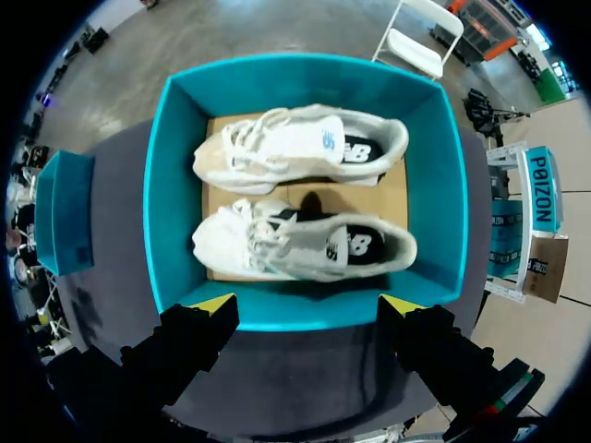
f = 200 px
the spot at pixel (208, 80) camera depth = 171 mm
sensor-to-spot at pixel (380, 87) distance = 206 mm
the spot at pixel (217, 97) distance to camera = 215 mm
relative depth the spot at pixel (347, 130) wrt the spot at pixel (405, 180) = -61 mm
